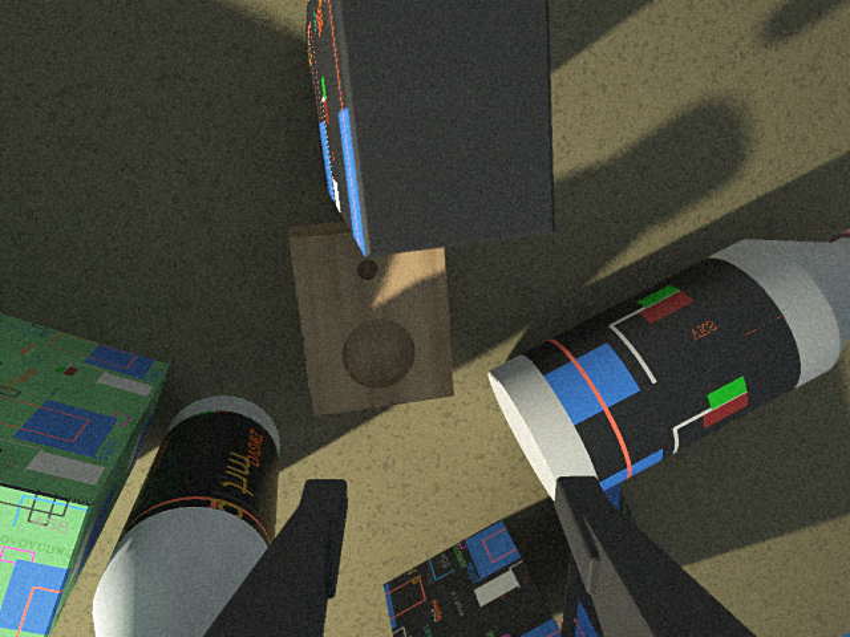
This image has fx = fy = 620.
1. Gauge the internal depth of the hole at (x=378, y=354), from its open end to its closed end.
0.7 centimeters
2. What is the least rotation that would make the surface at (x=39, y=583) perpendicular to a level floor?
90°
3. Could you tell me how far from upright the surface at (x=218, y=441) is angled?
0°
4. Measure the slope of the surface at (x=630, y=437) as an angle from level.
1°
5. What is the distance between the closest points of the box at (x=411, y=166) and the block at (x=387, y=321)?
1.4 centimeters
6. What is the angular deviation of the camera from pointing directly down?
20°
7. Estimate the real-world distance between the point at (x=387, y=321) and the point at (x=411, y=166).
14.4 centimeters
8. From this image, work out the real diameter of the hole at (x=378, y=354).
2.8 centimeters
